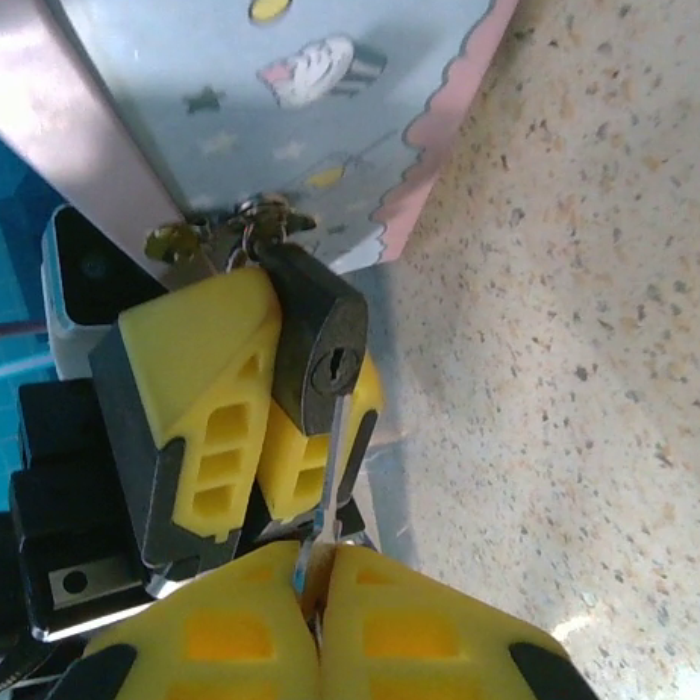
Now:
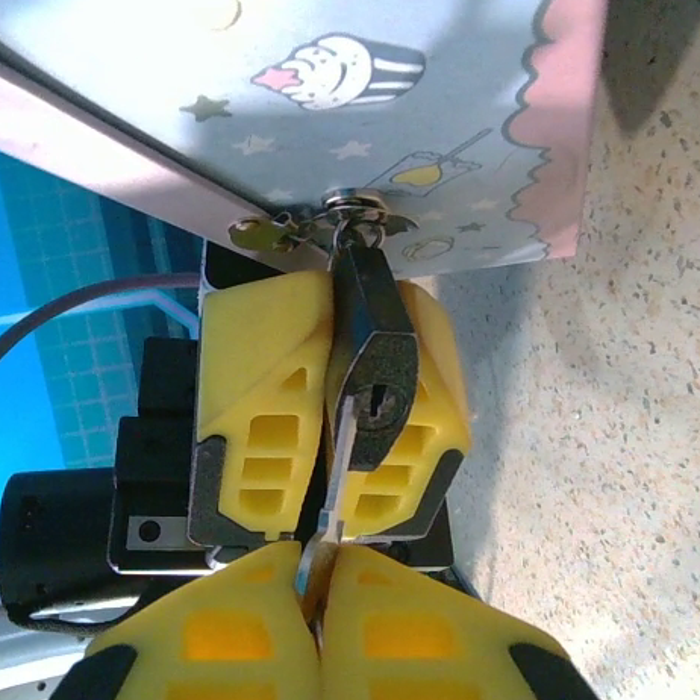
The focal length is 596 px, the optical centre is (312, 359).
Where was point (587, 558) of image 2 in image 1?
[480, 560]
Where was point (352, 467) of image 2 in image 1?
moved
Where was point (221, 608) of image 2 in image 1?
on the gripper
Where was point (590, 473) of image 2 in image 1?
[466, 472]
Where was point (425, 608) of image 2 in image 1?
on the gripper
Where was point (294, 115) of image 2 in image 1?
moved
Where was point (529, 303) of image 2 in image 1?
[394, 310]
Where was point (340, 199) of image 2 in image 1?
moved
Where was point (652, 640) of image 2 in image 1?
hidden
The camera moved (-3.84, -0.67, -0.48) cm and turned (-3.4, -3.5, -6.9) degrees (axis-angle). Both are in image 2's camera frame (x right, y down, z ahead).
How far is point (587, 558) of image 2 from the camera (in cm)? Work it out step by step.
In image 1: (480, 560)
Lens distortion: small
Without the rotation = (480, 560) rotated by (3.4, 3.5, 6.9) degrees = (493, 545)
Parallax in x = 493 - 587 = -94 px
Pixels from centre = 493 - 312 = 181 px
Depth = (focal length × move right - pixels from centre × move ahead) / parallax = (596 × (-3.84) - 181 × (-0.48)) / (-94) = (-2288.64 - (-86.88)) / (-94) = -2201.76 / (-94) = 23.4 cm
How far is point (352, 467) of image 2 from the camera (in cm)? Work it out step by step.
In image 1: it moved, so can't triangulate
Estimated depth ≈ 11.3 cm
